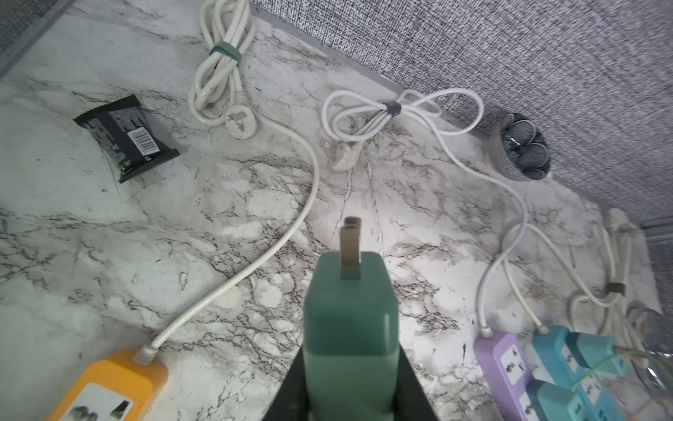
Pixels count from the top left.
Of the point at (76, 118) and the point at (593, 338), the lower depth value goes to the point at (76, 118).
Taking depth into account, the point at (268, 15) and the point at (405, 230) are 34.8 centimetres apart.
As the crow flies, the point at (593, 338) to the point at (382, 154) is 36.8 centimetres.
